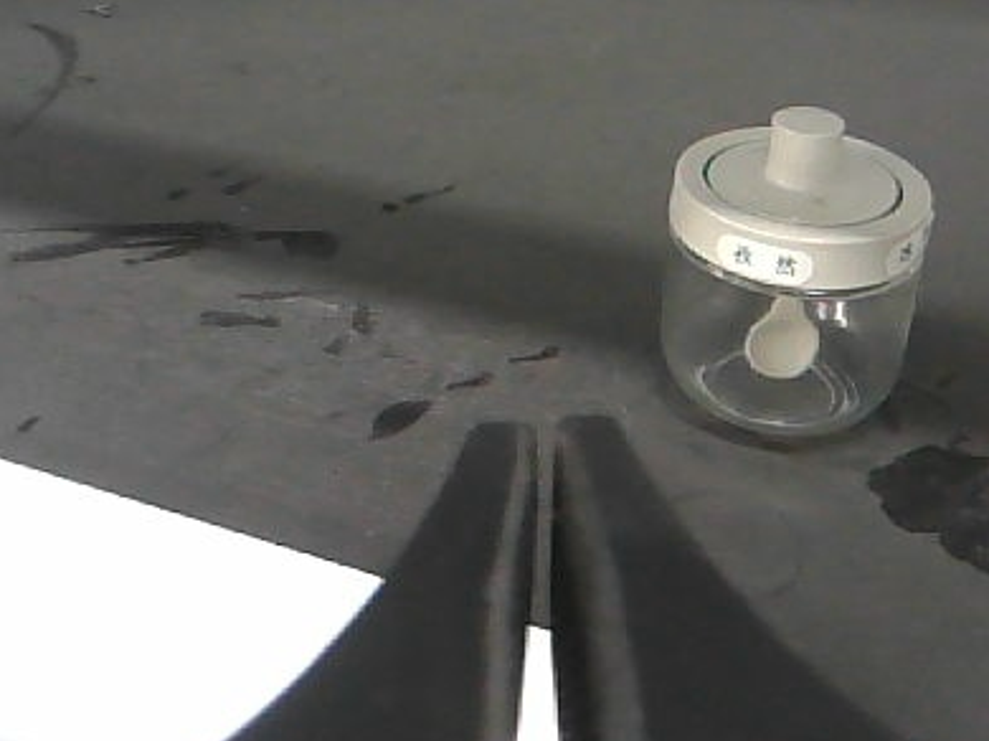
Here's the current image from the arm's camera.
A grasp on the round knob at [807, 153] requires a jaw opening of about 0.9 inches.
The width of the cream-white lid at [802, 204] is 3.1 inches.
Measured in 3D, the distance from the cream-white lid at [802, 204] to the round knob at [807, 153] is 0.6 inches.
